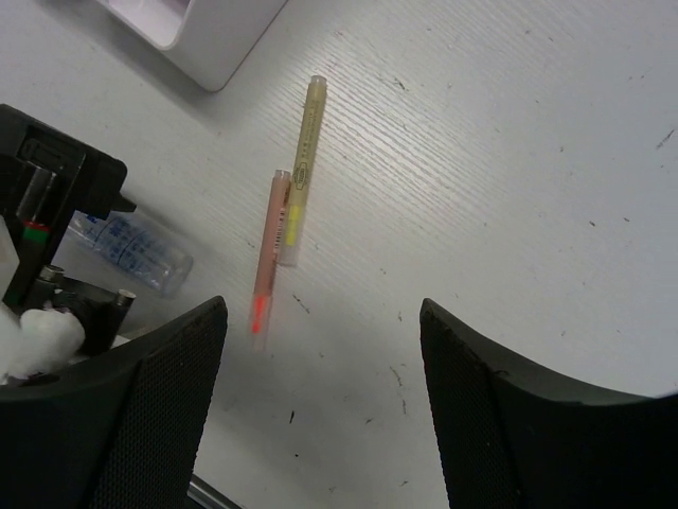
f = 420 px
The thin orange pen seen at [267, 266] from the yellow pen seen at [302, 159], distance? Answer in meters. Approx. 0.071 meters.
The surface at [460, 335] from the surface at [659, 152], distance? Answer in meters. Approx. 0.246 meters.
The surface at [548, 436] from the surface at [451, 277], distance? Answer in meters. Approx. 0.216 meters.
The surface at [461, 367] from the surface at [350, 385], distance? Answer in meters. Approx. 0.189 meters.
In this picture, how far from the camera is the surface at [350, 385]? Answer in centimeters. Approx. 28.0 centimeters.
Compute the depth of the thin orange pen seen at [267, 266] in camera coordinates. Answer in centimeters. Approx. 26.7 centimeters.
